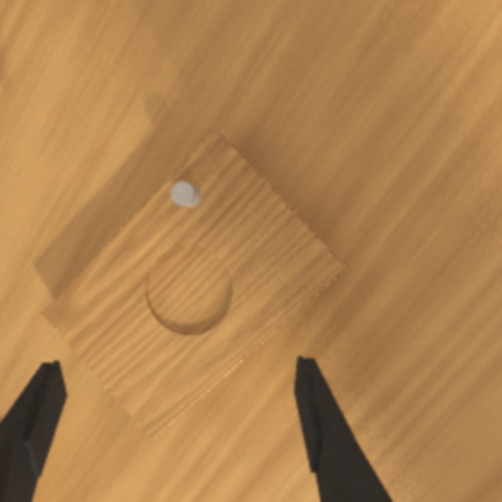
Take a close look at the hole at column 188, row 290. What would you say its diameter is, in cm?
3.7
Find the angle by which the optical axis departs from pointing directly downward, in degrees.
9
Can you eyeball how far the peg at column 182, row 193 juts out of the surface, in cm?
1.1
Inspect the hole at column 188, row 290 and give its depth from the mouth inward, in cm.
0.3
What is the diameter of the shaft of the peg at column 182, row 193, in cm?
0.9
